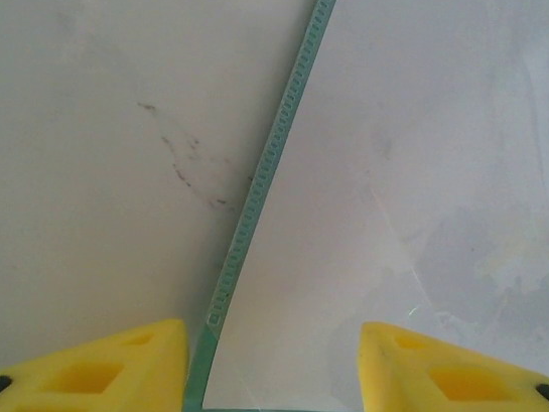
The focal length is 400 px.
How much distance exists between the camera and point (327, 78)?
0.104 metres

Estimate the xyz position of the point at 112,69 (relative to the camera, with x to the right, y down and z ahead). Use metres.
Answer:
(-0.032, -0.027, 0.079)

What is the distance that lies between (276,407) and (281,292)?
0.120 ft

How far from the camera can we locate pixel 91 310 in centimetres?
8.4

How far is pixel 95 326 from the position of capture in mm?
85

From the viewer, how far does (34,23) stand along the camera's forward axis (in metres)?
0.071

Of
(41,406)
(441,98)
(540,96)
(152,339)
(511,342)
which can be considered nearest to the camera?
(41,406)

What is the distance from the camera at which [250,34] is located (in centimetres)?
9.1

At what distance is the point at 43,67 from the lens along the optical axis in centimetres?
7.3

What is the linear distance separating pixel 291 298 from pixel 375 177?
0.142ft

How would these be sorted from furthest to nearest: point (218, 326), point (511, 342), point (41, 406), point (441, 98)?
point (511, 342), point (441, 98), point (218, 326), point (41, 406)

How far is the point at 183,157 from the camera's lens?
89 mm

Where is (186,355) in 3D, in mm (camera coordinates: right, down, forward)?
(-21, 36, 92)

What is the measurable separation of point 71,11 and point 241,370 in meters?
0.092

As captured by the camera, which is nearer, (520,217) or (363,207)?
(363,207)

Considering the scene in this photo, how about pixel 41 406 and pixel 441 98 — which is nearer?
pixel 41 406

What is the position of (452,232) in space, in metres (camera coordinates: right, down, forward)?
(0.064, 0.009, 0.141)

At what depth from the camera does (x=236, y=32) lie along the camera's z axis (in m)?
0.090

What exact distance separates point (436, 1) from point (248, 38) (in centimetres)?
6.4

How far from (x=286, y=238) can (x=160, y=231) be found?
0.111 feet

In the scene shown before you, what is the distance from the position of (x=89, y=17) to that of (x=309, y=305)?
88 millimetres

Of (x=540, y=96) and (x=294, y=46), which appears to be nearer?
(x=294, y=46)

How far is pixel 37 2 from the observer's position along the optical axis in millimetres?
71
